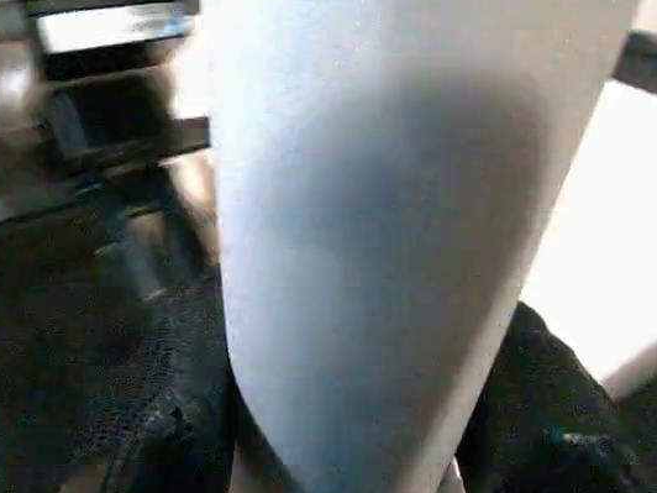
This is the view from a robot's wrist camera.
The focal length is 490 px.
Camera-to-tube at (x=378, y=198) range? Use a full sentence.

The tube at (x=378, y=198) appears at a camera distance of 4.8 centimeters.

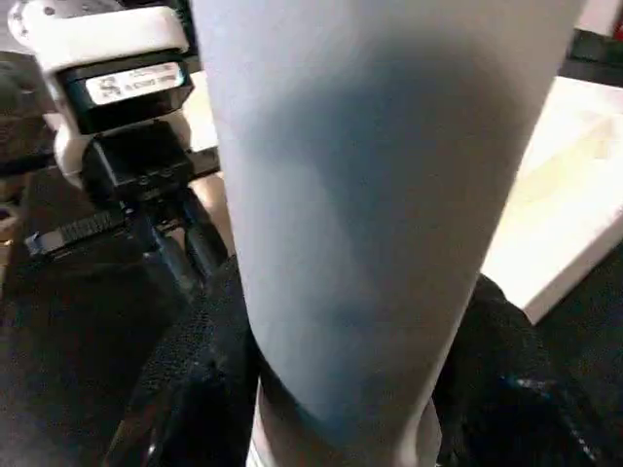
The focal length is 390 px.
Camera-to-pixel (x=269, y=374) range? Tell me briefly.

Pixel (x=269, y=374) appears at a camera distance of 7.4 centimeters.

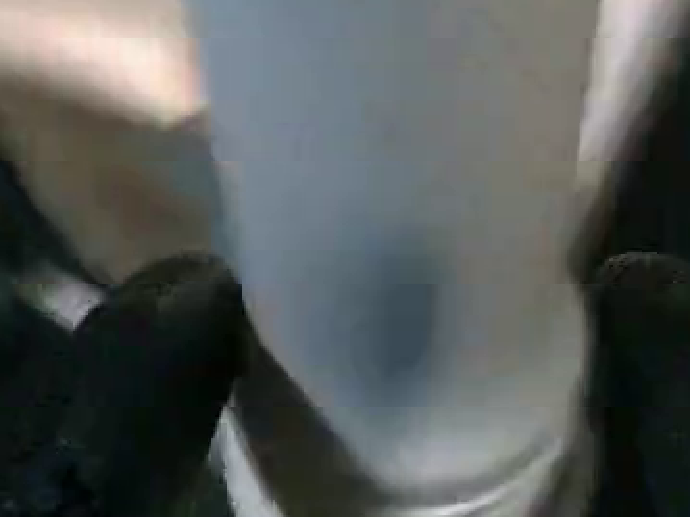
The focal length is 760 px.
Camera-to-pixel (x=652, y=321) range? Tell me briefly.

Pixel (x=652, y=321) appears at a camera distance of 8.1 centimeters.

